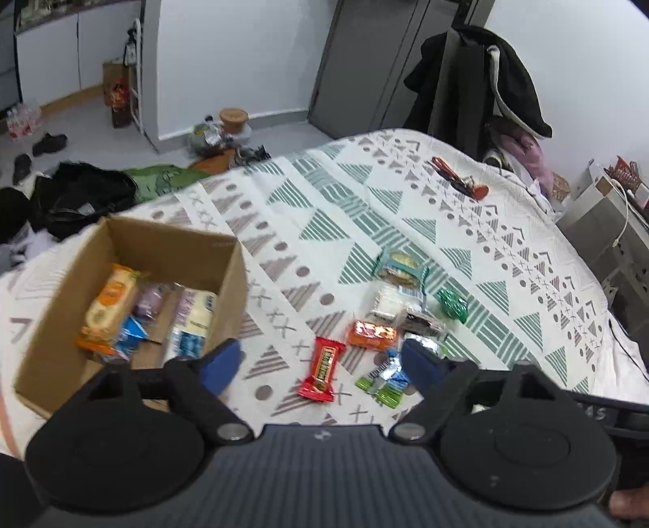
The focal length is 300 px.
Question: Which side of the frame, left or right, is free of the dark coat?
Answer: left

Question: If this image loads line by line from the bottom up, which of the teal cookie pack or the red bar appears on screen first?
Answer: the red bar

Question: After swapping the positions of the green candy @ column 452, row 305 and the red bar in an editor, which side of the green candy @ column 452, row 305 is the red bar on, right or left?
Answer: right

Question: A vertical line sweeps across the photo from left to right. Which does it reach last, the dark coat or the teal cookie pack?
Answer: the dark coat

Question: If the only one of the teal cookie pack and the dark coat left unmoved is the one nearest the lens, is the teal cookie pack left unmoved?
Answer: yes

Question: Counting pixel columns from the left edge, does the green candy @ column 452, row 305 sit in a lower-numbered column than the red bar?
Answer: no

